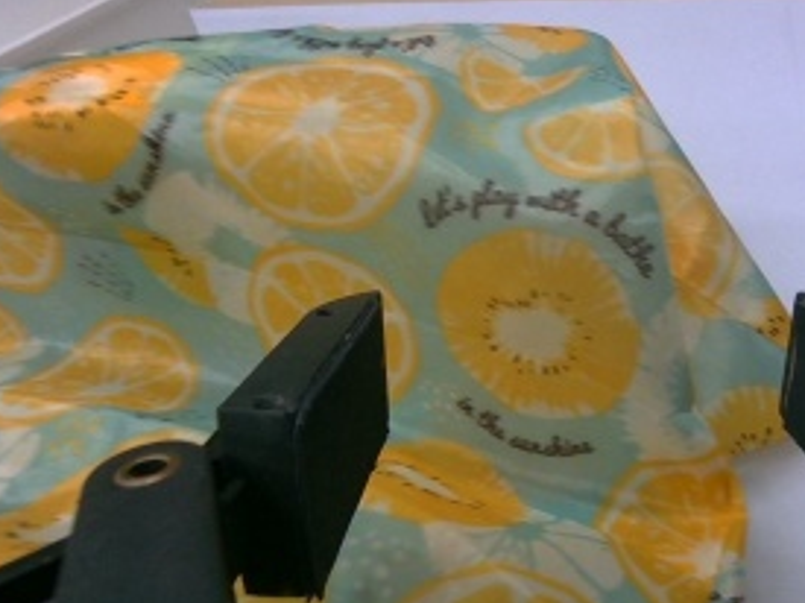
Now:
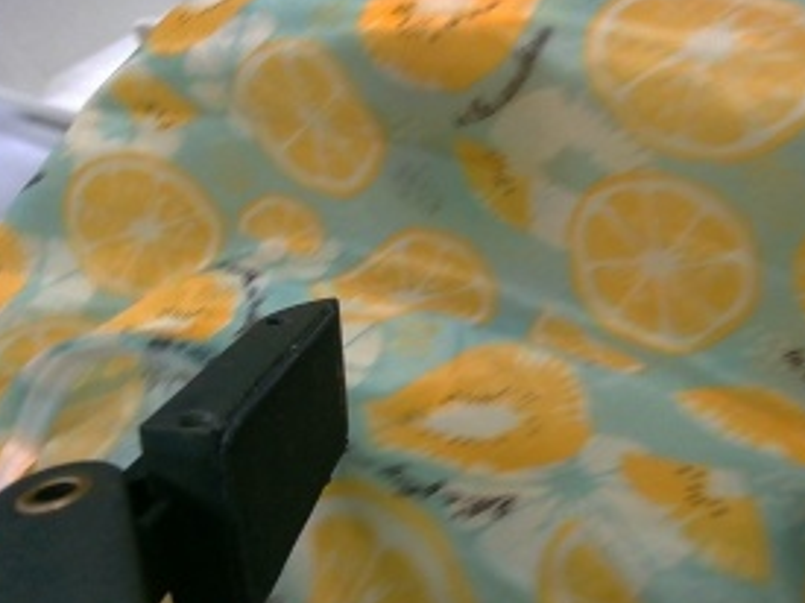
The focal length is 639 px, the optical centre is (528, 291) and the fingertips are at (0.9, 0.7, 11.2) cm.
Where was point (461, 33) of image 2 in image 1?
[90, 123]
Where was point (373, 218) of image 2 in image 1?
[72, 310]
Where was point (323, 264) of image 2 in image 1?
[17, 366]
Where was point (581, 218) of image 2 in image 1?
[256, 292]
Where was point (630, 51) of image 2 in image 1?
[244, 132]
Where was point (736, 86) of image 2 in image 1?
[338, 159]
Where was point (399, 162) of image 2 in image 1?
[78, 252]
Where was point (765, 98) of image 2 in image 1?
[364, 168]
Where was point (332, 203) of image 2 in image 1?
[25, 299]
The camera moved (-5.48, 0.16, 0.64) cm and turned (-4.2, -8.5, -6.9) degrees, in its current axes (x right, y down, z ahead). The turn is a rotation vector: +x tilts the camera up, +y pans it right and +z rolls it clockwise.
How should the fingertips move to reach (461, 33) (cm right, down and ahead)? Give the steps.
Match in image 1: (90, 123)
Lens distortion: small
Without the rotation = (90, 123) rotated by (4.2, 8.5, 6.9) degrees = (233, 45)
Shift in x = 233 − 461 = -228 px
Pixels from centre = 233 − 528 = -295 px
Depth = (focal length × move right − pixels from centre × move ahead) ÷ shift = (639 × (-5.48) − (-295) × 0.64) ÷ (-228) = (-3501.72 − (-188.8)) ÷ (-228) = -3312.92 ÷ (-228) = 14.5 cm
Right of the camera = (x − centre x) × depth ÷ focal length = (461 − 528) × 14.5 ÷ 639 = -1.5 cm
Down from the camera = (y − centre y) × depth ÷ focal length = (33 − 291) × 14.5 ÷ 639 = -5.9 cm
Offset = (right, down, depth) − fingertips = (-1.5, -5.9, 14.5) − (0.9, 0.7, 11.2) = (-2.4, -6.6, 3.3) cm
Would the fingertips close on that exact spot? no
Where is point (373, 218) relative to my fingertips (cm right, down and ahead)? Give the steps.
Match in image 1: (72, 310)
Lens distortion: small
Without the rotation = (72, 310) rotated by (4.2, 8.5, 6.9) degrees = (204, 219)
Shift in x = 204 − 373 = -169 px
Pixels from centre = 204 − 528 = -324 px
Depth = (focal length × move right − pixels from centre × move ahead) ÷ shift = (639 × (-5.48) − (-324) × 0.64) ÷ (-169) = (-3501.72 − (-207.36)) ÷ (-169) = -3294.36 ÷ (-169) = 19.5 cm
Right of the camera = (x − centre x) × depth ÷ focal length = (373 − 528) × 19.5 ÷ 639 = -4.7 cm
Down from the camera = (y − centre y) × depth ÷ focal length = (218 − 291) × 19.5 ÷ 639 = -2.2 cm
Offset = (right, down, depth) − fingertips = (-4.7, -2.2, 19.5) − (0.9, 0.7, 11.2) = (-5.6, -2.9, 8.3) cm
Would the fingertips close on that exact spot? no
